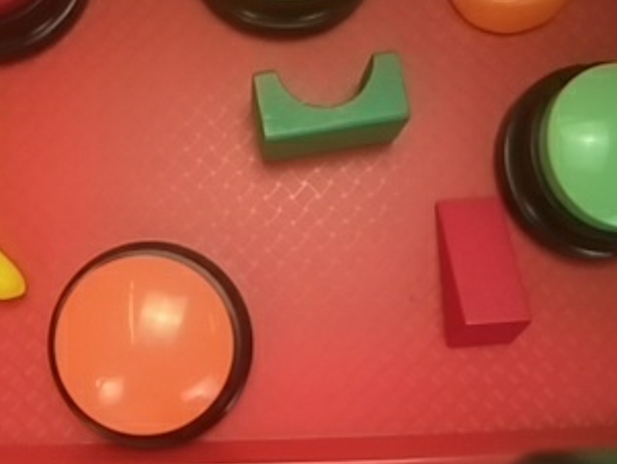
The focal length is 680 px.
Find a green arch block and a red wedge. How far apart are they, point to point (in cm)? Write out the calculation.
Green arch block: at (331, 118), depth ~ 28.6 cm
Red wedge: at (480, 272), depth ~ 29.0 cm
Difference across the image ~ 9.2 cm
Depth difference = 29.0 - 28.6 = 0.4 cm
Straight-line distance = sqrt(difference across the image**2 + depth difference**2) = sqrt(9.2**2 + 0.4**2) = 9.2 cm
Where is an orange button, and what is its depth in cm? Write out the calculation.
Location: (148, 339)
Edge pixels: (149, 243), (149, 444)
Size in pixels = 444 - 243 = 201 px
Physical size ~ 7.9 cm
Depth = focal length * physical size / size in pixels = 680 * 7.9 / 201 = 26.7 cm
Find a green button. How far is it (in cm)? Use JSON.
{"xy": [615, 148], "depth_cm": 27.3}
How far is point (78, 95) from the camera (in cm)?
30.6
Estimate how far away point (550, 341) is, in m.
0.302
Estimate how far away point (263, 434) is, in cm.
29.5
